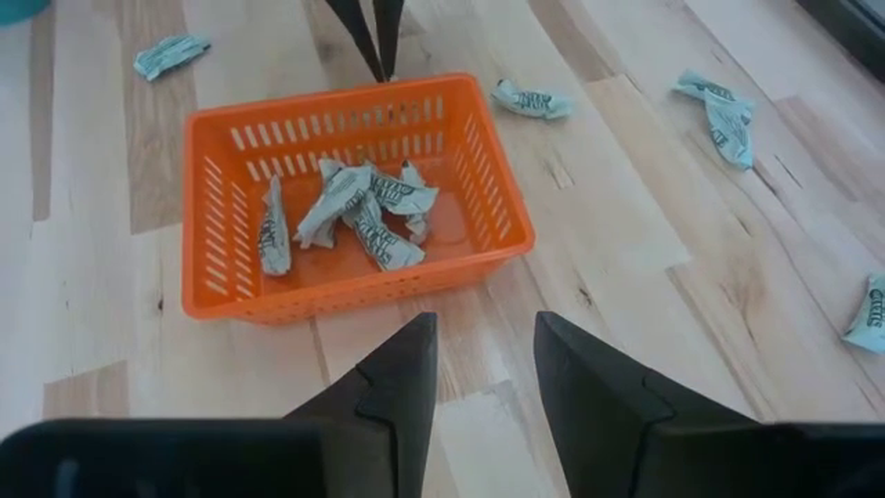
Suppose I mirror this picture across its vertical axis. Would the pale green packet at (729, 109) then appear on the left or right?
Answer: left
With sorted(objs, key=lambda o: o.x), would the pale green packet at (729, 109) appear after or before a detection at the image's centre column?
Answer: after
